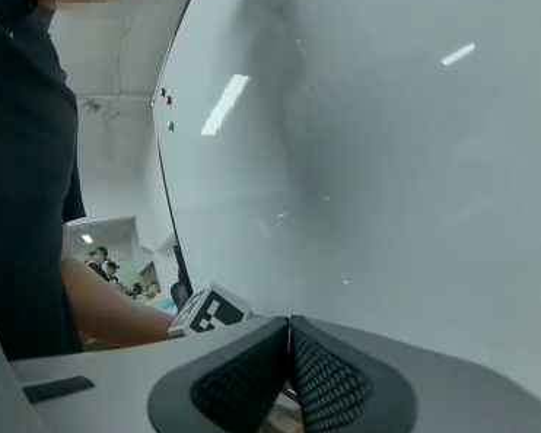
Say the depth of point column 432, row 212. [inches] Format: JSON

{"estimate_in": 5.4}

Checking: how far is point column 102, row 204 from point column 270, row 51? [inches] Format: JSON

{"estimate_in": 152.5}

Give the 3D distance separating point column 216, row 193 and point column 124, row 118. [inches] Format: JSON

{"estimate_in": 114.9}

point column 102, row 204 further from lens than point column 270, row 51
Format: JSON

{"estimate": true}

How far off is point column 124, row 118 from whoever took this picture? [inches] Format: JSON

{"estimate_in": 95.5}

